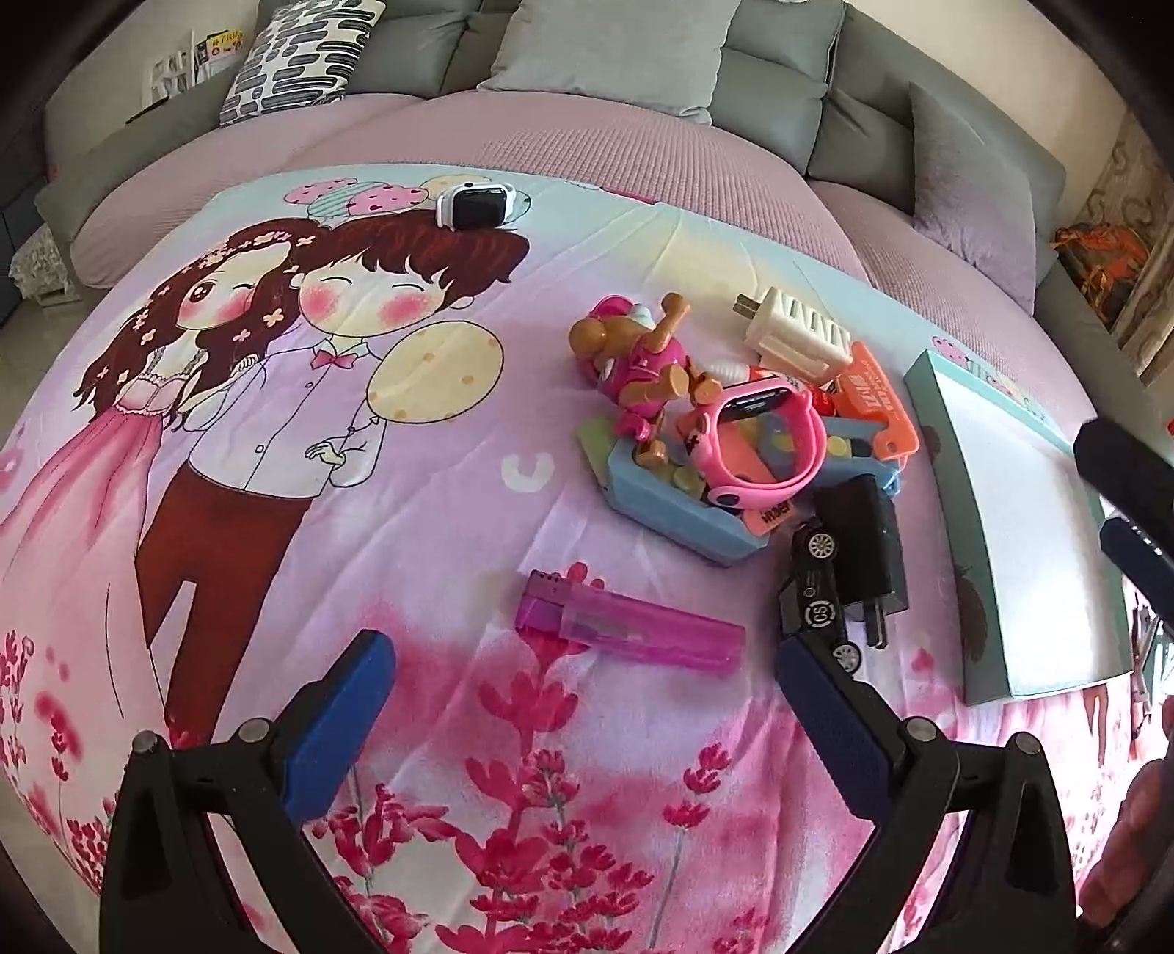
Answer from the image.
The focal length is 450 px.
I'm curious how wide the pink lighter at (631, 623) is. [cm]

2.0cm

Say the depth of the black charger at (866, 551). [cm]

14.4cm

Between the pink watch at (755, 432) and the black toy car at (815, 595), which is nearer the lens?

the black toy car

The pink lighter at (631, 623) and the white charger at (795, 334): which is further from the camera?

the white charger

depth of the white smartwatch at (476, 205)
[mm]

240mm

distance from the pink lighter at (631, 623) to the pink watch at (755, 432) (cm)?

10.3cm

